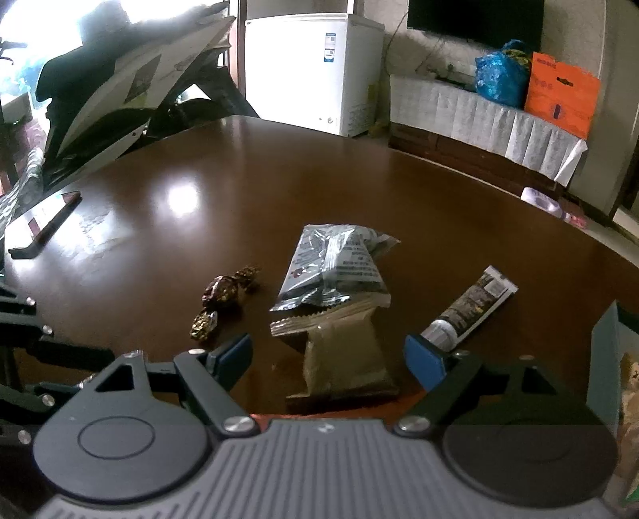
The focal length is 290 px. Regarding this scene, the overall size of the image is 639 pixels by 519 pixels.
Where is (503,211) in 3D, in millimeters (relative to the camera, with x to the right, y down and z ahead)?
(239, -72, 335)

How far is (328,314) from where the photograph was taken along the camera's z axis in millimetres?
166

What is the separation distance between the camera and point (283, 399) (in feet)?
0.511

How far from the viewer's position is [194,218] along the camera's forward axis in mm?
294

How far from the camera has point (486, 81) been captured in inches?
51.20

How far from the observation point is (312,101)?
1819mm

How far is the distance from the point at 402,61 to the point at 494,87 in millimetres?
901

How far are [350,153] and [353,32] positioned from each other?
5.309ft

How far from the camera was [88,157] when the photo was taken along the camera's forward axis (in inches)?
26.11

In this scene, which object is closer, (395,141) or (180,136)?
(180,136)

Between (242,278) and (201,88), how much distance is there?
4.230 ft

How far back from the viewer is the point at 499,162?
151.2cm

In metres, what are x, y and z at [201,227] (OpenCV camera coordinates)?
(-0.120, -0.039, 0.281)

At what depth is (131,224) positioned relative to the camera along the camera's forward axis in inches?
11.28

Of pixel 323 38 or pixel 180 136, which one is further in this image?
pixel 323 38

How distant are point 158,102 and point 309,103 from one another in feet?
4.209

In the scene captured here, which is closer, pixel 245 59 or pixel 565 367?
pixel 565 367

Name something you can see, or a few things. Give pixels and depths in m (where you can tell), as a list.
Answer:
- white freezer (311, 72): 1.683 m
- tan snack packet (344, 354): 0.143 m
- small tube (471, 308): 0.188 m
- silver packet (331, 264): 0.190 m
- dark flat strip (44, 226)
